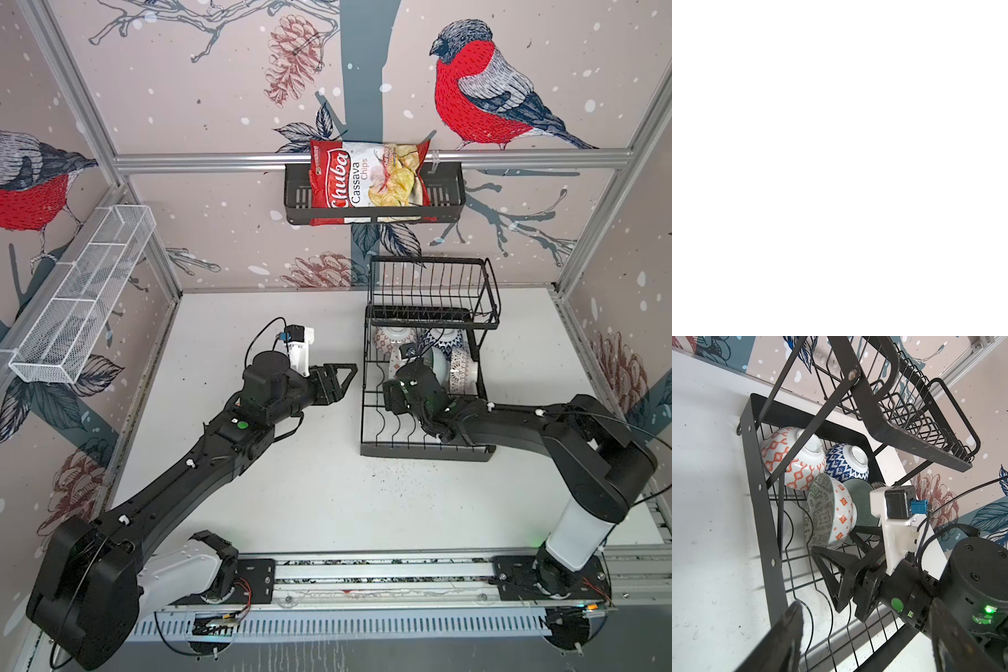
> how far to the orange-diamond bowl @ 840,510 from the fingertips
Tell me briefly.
Roughly 19.6 cm.
